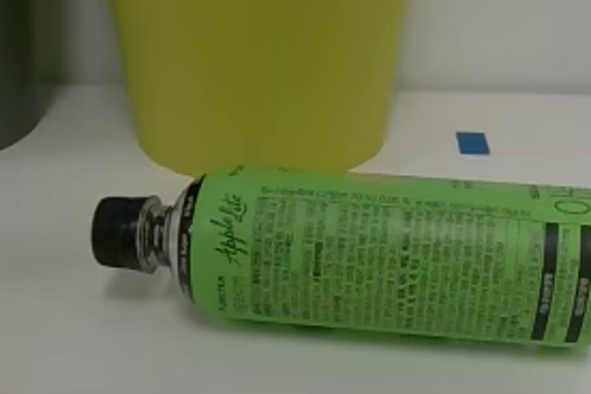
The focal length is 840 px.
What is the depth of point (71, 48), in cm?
60.9
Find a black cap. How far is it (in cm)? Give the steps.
Position in the image: (120, 234)
Endpoints: (123, 200), (123, 268)
Apparent size = 268 - 200 = 68 px
Physical size: about 2.8 cm
Depth = focal length * physical size / apparent size = 840 * 2.8 / 68 = 34.6 cm
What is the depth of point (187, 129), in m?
0.472
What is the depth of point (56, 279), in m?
0.385
